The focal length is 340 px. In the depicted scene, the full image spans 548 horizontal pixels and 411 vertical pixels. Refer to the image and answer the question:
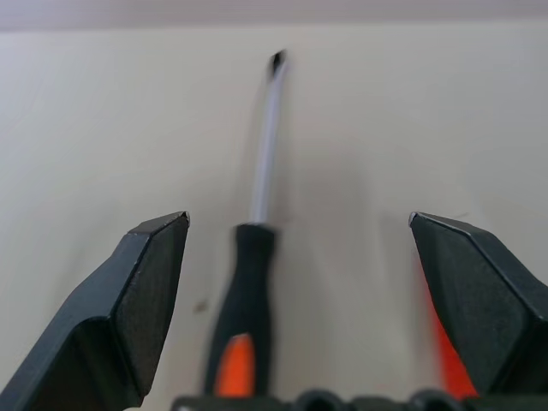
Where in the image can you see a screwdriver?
(248, 308)

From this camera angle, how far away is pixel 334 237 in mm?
115

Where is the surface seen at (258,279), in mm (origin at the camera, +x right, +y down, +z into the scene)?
(-5, 22, 105)

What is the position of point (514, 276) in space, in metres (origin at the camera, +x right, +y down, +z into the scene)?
(0.046, 0.013, 0.064)

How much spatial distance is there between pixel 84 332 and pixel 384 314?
8.3 cm

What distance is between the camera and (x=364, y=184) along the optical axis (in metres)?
0.123

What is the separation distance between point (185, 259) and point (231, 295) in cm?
1.9

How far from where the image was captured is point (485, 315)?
68 millimetres

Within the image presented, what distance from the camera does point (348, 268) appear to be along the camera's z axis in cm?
11.1

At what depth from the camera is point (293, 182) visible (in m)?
0.122

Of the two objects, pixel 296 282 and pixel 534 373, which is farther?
pixel 296 282

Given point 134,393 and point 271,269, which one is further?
point 271,269

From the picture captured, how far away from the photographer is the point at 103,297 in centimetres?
6.0

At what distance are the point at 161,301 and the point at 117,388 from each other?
0.062 ft

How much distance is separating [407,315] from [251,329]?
0.157 ft

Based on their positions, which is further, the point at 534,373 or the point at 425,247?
the point at 425,247

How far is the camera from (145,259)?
6.9 centimetres

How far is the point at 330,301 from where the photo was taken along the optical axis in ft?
0.349
